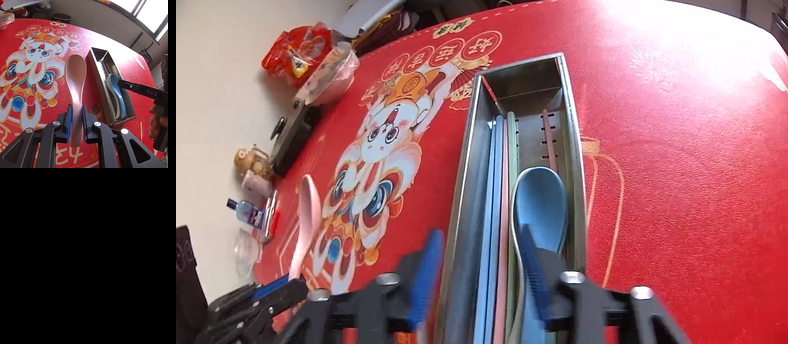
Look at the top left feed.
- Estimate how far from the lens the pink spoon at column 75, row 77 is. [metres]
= 0.137
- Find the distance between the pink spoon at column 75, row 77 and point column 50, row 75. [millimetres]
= 134
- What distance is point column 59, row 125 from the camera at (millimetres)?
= 74
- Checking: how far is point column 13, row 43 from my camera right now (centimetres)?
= 24.6
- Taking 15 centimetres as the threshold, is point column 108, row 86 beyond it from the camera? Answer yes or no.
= Yes
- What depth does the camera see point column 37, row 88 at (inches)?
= 8.2
